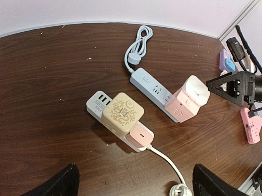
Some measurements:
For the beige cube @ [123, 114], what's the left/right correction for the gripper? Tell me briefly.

Probably 21 millimeters left.

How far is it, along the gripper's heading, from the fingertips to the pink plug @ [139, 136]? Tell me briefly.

128 millimeters.

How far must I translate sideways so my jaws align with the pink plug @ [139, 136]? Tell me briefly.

Approximately 6 millimeters right.

